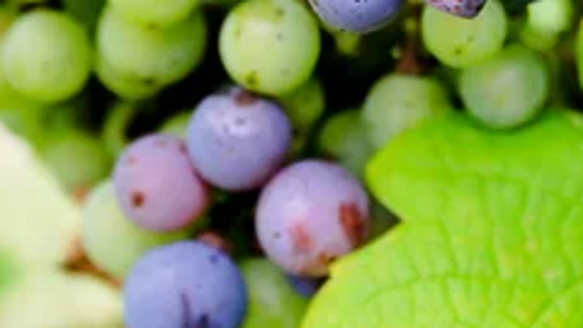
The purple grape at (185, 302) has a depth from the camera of twenty-five centimetres.
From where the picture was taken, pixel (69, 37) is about twenty-eight centimetres away.
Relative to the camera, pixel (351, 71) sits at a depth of twenty-seven centimetres.
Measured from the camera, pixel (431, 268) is twenty-five centimetres away.
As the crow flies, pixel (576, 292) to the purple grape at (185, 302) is five centimetres.
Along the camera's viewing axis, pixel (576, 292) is twenty-five centimetres out.
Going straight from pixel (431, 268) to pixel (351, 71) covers three centimetres.
